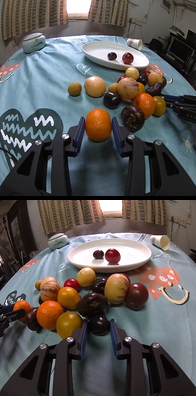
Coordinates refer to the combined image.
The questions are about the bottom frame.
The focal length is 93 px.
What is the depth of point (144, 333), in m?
0.111
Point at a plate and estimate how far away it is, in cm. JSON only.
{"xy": [138, 249], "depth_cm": 26.6}
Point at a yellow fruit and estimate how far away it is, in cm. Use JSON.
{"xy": [69, 324], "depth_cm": 10.7}
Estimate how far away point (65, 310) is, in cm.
15.6
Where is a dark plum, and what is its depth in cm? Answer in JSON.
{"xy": [99, 326], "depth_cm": 11.3}
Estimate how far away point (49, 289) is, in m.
0.135
